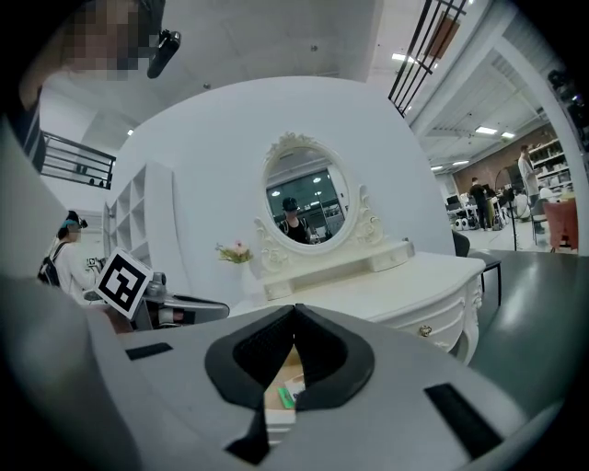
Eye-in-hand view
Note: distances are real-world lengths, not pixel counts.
Question: Compute the norm of the vector from pixel x=211, y=168 to pixel x=374, y=186.
Answer: 40.5in

Question: What is the distance between the camera and pixel x=219, y=148?
Answer: 31.9in

Question: camera distance: pixel x=374, y=186 less than pixel x=182, y=166?
Answer: Yep

